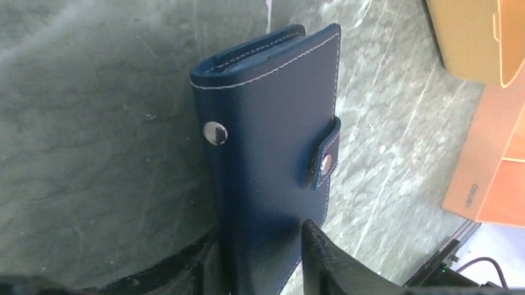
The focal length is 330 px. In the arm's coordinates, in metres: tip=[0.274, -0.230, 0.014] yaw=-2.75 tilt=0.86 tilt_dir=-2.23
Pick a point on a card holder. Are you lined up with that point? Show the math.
Card holder: at (263, 84)
Going straight down, the gripper lands at: (266, 223)
Gap right in the picture ≈ -0.021 m
Gap up in the picture ≈ 0.068 m
Picture right, in the arm's axes = (cos(yaw), sin(yaw)) = (cos(-2.75), sin(-2.75)) = (-0.924, -0.382)
Picture up, in the arm's axes = (-sin(yaw), cos(yaw)) = (0.382, -0.924)
Move = gap right × picture right + gap up × picture up = -0.021 × (-0.924, -0.382) + 0.068 × (0.382, -0.924) = (0.045, -0.055) m
Goal = tip + move = (0.274, -0.230) + (0.045, -0.055) = (0.319, -0.285) m
Distance to move = √(0.045² + (-0.055)²) = 0.071 m
Lined up (within 0.02 m)? 0.071 ≥ 0.02, so no
